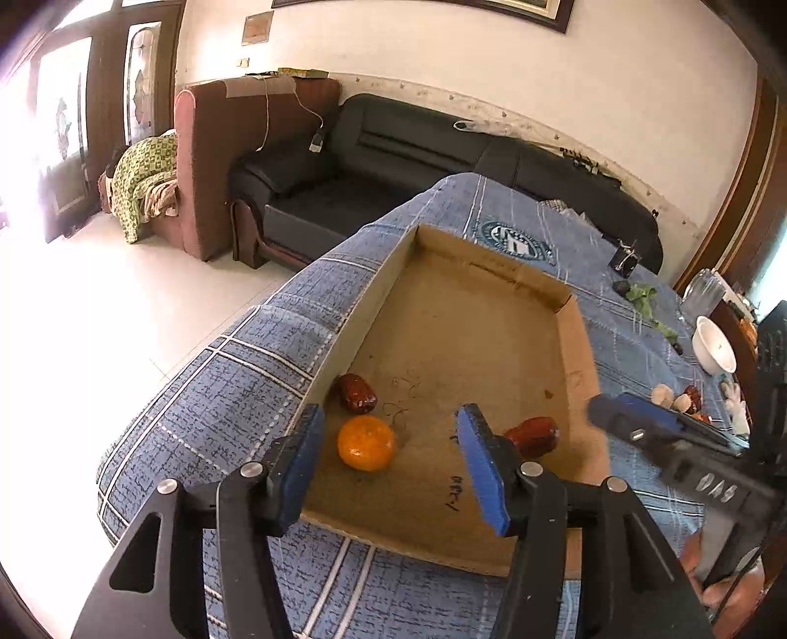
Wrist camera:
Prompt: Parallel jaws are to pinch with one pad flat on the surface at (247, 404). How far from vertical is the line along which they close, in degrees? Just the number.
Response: 0

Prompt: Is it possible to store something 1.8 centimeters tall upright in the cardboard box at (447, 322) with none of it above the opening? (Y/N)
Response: Y.

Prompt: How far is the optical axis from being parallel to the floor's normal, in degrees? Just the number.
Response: 47

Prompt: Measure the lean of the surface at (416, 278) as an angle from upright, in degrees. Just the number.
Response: 89

